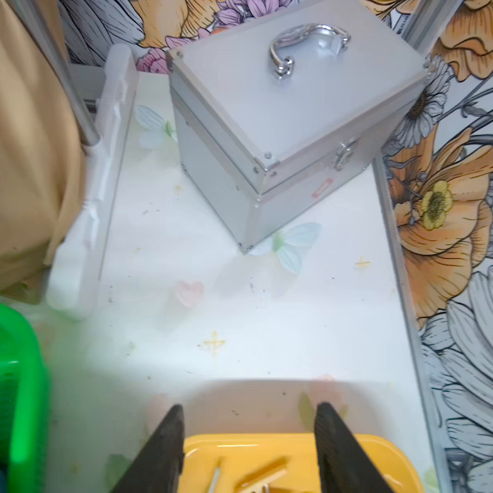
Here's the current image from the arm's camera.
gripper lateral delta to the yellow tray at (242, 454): Left by 1.0 centimetres.
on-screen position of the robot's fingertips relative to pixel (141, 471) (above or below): Above.
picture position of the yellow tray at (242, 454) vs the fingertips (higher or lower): Lower.
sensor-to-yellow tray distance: 29.0 centimetres.
